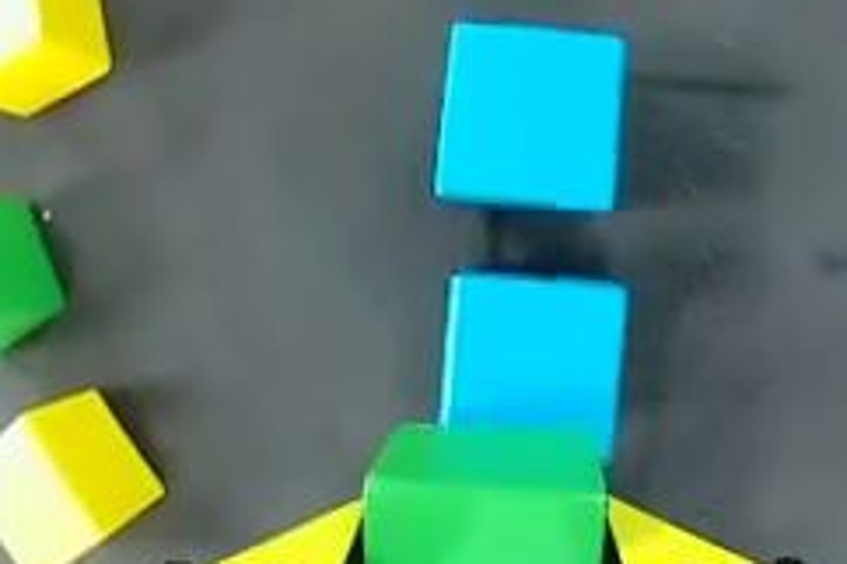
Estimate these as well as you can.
Edge to edge, the blue cube at (537,92) spans 1.1 inches.
Checking the green cube at (481,520) against the yellow cube at (61,478), the one with less depth is the green cube.
Judging by eye, the blue cube at (537,92) is 4.8 inches from the camera.
